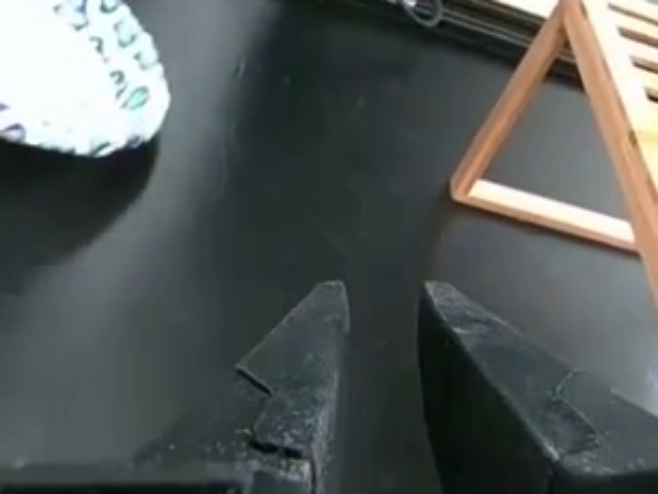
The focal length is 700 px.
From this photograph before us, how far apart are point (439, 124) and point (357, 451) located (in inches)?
11.29

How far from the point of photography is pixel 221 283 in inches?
15.12

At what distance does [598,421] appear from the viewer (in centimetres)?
6.6

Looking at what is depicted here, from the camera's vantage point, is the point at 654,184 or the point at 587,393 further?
the point at 654,184

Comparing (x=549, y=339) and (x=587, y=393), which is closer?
(x=587, y=393)

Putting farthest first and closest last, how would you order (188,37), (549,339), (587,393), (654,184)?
(188,37), (549,339), (654,184), (587,393)

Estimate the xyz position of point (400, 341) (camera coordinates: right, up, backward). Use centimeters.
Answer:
(4.0, -5.3, -39.9)

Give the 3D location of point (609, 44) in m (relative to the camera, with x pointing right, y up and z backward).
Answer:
(0.139, 0.101, -0.343)

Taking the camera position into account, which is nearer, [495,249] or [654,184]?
[654,184]

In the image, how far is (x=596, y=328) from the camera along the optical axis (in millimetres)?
457

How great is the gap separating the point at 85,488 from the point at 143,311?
332mm

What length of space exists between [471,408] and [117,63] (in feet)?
1.338

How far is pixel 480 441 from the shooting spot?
0.258ft

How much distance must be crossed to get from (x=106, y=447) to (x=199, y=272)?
107mm

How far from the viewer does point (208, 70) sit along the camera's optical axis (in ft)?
1.638

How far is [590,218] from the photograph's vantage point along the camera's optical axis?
0.518 meters

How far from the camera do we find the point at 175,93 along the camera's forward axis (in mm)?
471

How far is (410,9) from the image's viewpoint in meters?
0.625

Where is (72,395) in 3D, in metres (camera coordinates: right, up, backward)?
(-0.115, -0.066, -0.319)

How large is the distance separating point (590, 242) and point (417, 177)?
0.447 ft

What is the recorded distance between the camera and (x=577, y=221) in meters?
0.511

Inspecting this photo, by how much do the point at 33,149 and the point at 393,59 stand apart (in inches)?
12.08

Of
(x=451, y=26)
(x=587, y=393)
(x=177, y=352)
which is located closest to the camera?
(x=587, y=393)
